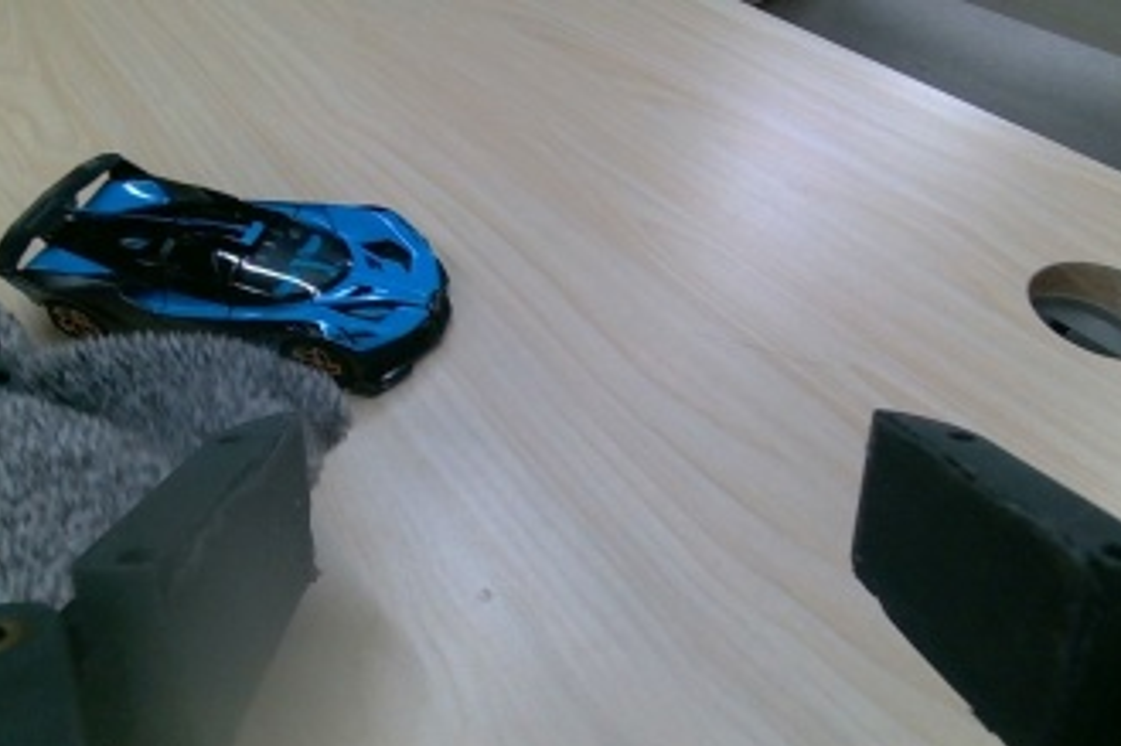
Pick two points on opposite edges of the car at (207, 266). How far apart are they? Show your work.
Actual size ≈ 15.7 cm
Edge pixels: (10, 229), (448, 313)
Size in the image = √((448 - 10)² + (313 - 229)²) = 446 px
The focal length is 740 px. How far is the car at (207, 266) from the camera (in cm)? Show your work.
Distance = focal length × actual size / size in the image = 740 × 15.7 / 446 = 26.0 cm
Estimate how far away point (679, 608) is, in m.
0.198
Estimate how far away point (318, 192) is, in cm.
31.8
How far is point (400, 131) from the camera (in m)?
0.344
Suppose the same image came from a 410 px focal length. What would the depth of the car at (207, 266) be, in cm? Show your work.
Distance = focal length × actual size / size in the image = 410 × 15.7 / 446 = 14.4 cm
